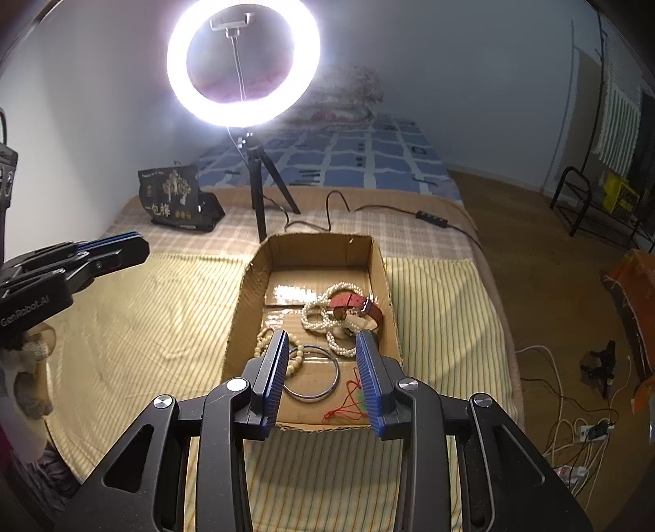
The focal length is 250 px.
Q1. Estimate how far from the lens the black printed bag near (176, 201) is. A rough figure will do.
A1. Roughly 46cm from the viewpoint.

Q2. Estimate how far from the lens the open cardboard box near (379, 281) is. A rough figure will do.
A2. Roughly 33cm from the viewpoint.

Q3. Estimate how far from the lens the yellow striped cloth near (143, 307) is. A rough figure will do.
A3. Roughly 36cm from the viewpoint.

Q4. Estimate how far from the lens the point at (277, 89) is. A rough figure will do.
A4. Roughly 31cm from the viewpoint.

